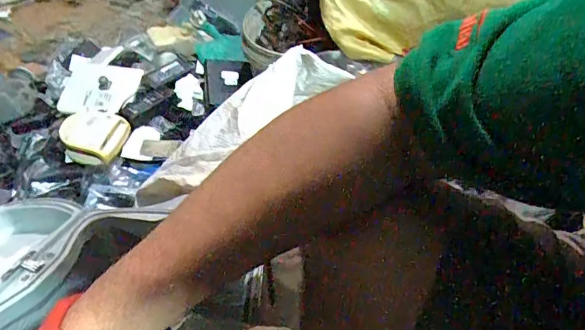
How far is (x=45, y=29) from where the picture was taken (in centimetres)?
174.0

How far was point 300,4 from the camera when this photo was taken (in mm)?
969

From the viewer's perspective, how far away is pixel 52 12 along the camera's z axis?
1.827 metres

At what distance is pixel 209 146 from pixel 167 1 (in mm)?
1392

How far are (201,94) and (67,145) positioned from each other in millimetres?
344

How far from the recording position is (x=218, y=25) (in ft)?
4.661

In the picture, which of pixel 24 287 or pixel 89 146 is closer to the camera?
pixel 24 287

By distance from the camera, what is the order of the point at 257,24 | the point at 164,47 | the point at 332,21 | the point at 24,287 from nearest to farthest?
the point at 24,287
the point at 332,21
the point at 257,24
the point at 164,47

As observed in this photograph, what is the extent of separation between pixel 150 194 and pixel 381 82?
0.587m

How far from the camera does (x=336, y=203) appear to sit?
35.5 centimetres

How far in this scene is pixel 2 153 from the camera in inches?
46.07

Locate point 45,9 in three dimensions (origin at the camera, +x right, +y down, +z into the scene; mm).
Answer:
(-1043, -655, 1844)

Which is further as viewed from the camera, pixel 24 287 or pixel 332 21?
pixel 332 21

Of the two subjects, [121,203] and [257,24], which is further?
[257,24]

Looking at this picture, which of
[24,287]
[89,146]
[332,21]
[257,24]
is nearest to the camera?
[24,287]

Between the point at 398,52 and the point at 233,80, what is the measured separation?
431mm

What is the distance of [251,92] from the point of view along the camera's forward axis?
720mm

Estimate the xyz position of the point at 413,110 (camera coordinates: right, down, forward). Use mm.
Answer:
(78, -35, 281)

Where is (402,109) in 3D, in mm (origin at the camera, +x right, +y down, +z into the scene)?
(72, -36, 284)

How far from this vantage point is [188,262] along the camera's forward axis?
0.276 metres

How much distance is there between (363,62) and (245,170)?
656 millimetres

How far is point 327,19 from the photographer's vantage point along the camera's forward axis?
2.690 ft

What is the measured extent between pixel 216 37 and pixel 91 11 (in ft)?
2.508
